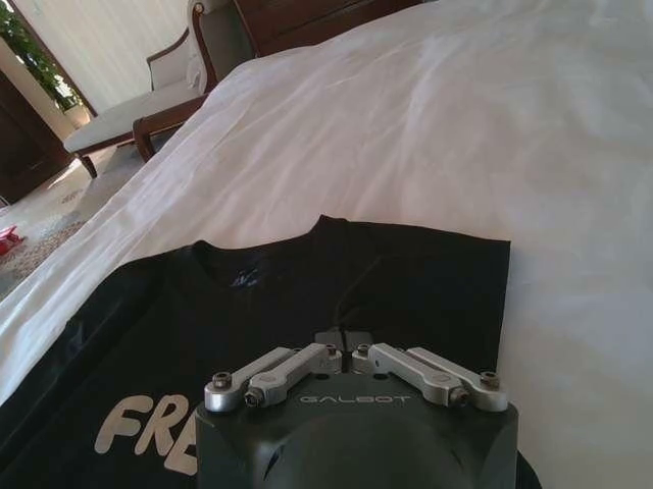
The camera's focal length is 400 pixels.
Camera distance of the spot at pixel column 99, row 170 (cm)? 374.6 centimetres
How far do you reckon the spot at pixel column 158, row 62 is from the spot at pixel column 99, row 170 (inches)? 46.1 inches
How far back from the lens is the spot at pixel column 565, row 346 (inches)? 10.1 inches
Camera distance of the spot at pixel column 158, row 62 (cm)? 336.7 centimetres
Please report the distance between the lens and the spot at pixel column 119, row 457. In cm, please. 31.2 centimetres
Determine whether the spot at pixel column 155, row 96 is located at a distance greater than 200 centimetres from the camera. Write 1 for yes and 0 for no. 1
